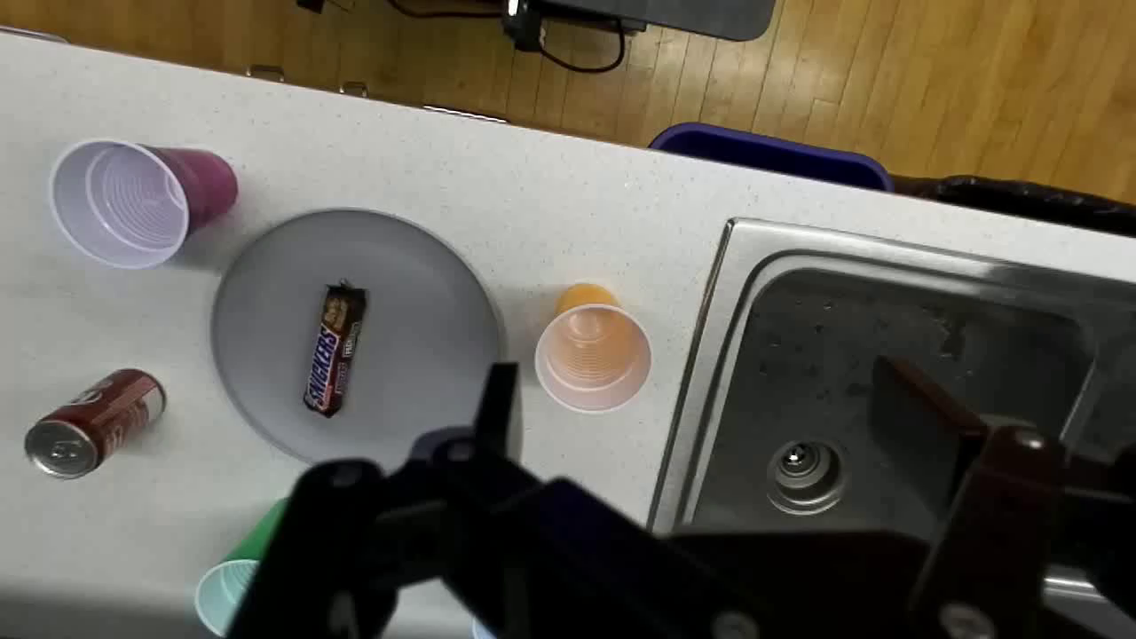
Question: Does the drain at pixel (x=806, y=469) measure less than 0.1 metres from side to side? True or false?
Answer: True.

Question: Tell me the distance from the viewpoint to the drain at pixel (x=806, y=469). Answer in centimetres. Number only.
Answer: 69

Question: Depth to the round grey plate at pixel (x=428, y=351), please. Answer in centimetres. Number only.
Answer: 61

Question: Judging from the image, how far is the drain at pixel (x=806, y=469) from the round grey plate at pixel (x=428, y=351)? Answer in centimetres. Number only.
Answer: 41

